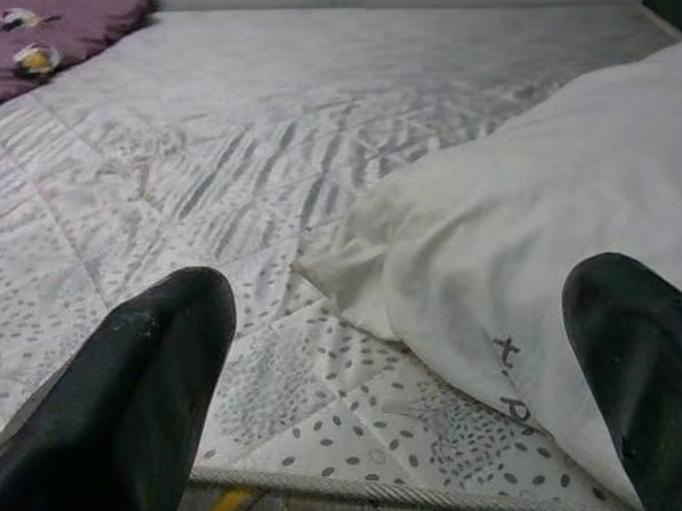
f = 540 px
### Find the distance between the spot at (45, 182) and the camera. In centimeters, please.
The camera is 71.3 centimeters from the spot at (45, 182).

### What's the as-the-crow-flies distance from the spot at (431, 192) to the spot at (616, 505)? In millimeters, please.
Straight line: 237 millimeters.

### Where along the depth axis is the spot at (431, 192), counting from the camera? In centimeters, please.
It's 40.1 centimeters away.

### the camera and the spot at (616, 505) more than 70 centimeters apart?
Nope.

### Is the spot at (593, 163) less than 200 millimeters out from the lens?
Nope.

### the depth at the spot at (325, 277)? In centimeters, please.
The spot at (325, 277) sits about 44.1 centimeters away.

